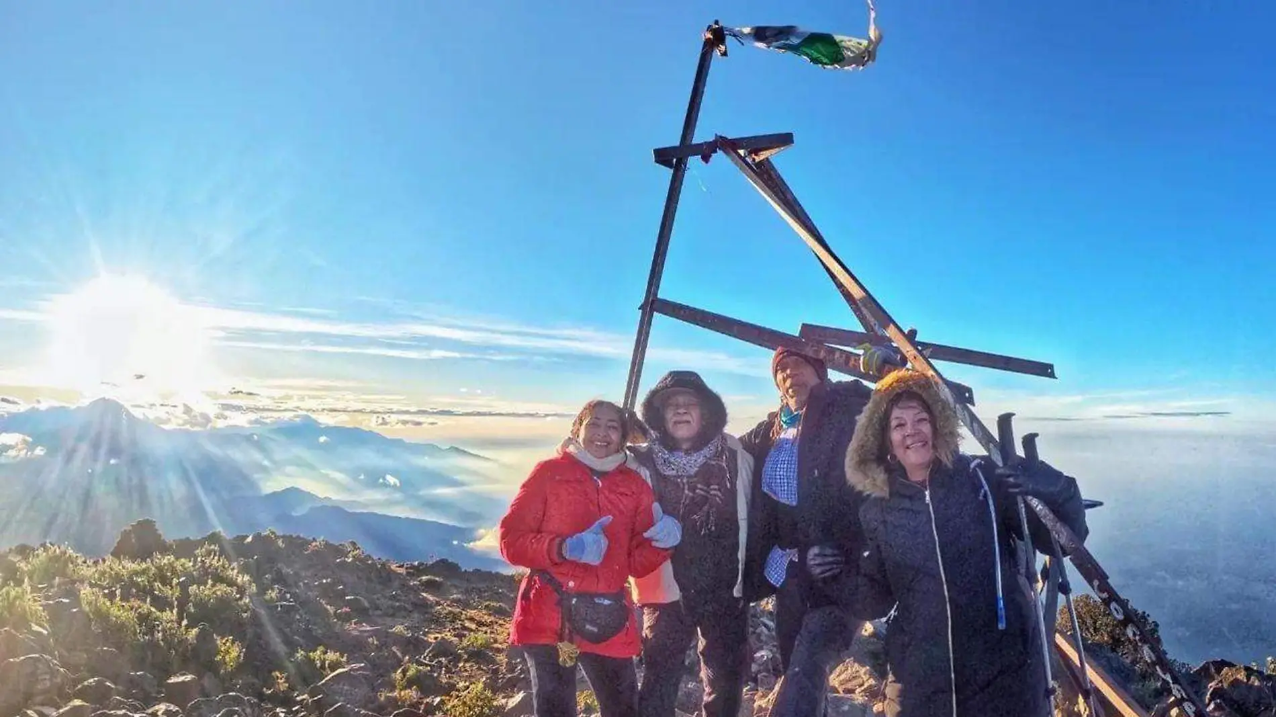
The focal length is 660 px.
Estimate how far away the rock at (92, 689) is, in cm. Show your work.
Edges: (73, 691), (116, 691)
Real size: about 32.5 cm
Apparent size = 116 - 73 = 43 px
Distance = focal length * real size / apparent size = 660 * 32.5 / 43 = 498.8 cm
